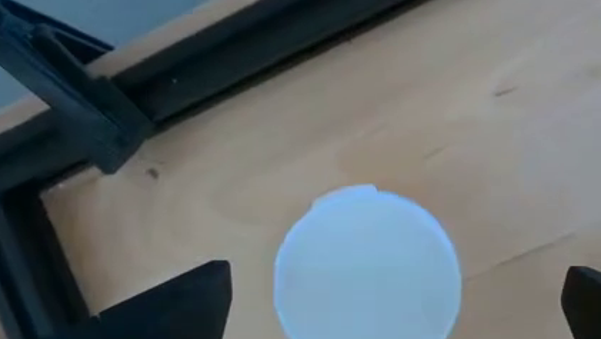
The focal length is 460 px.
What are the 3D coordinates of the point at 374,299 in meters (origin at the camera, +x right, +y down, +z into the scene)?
(0.017, 0.030, 0.104)

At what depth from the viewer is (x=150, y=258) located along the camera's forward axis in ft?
0.627

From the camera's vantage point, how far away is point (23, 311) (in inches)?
7.24

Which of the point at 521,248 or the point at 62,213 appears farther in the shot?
the point at 62,213

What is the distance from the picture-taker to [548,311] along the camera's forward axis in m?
0.154

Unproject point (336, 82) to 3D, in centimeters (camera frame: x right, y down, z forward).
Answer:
(1.4, -3.2, 17.6)

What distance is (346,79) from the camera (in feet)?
0.573

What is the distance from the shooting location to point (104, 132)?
0.533 ft

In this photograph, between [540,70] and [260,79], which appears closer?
[540,70]

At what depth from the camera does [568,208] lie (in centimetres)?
15.4

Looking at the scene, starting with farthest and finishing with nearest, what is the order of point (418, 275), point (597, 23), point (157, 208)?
point (157, 208)
point (597, 23)
point (418, 275)

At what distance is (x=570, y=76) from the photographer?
0.156m

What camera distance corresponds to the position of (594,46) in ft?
0.505

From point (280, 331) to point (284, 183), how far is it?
0.057 m

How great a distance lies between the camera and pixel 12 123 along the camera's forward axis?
0.193m

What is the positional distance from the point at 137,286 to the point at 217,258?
3.6 centimetres

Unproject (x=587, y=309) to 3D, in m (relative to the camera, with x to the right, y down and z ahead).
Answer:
(0.060, 0.029, 0.088)

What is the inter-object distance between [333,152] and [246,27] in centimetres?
5.3

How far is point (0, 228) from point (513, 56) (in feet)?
0.656

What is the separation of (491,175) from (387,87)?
0.050 meters

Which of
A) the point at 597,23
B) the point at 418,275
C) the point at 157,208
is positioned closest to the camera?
the point at 418,275
